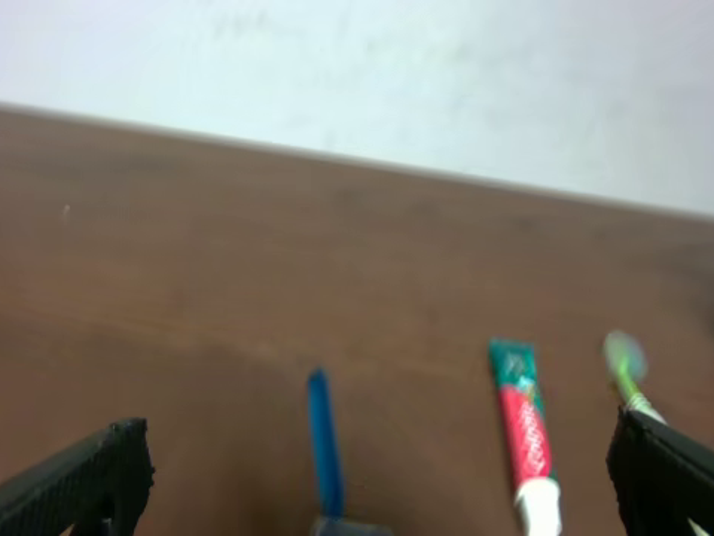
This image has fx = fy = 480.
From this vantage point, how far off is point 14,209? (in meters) 0.425 m
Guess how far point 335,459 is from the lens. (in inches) 10.5 in
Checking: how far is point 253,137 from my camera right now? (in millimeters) 593 mm
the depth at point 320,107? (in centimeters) 56.5 cm
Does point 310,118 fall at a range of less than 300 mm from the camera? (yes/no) No
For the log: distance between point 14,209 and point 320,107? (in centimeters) 32.1 cm
